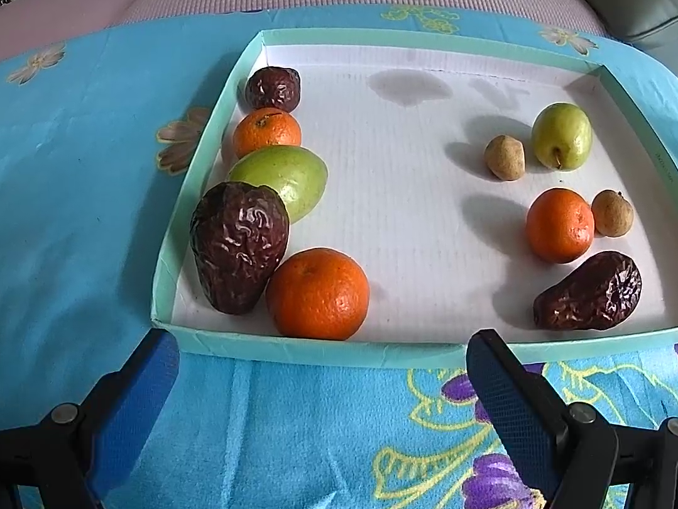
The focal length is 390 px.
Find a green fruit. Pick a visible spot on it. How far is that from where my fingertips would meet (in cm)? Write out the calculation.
Where the fingertips would meet: pixel (322, 334), depth ~ 12.9 cm
Green fruit: pixel (284, 168), depth ~ 16.7 cm
Ahead = object depth - fingertip depth = 16.7 - 12.9 = 3.8 cm
Right of the fingertips ~ -1.6 cm
Down from the fingertips ~ -6.3 cm
Straight-line distance = sqrt(ahead**2 + right**2 + down**2) = sqrt(3.8**2 + (-1.6)**2 + (-6.3)**2) = 7.5 cm
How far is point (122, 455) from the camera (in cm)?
6.7
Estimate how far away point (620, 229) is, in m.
0.160
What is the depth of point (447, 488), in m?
0.115
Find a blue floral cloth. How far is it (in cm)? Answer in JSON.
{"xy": [278, 486], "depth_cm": 11.9}
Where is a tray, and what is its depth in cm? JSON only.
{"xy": [400, 111], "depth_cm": 23.9}
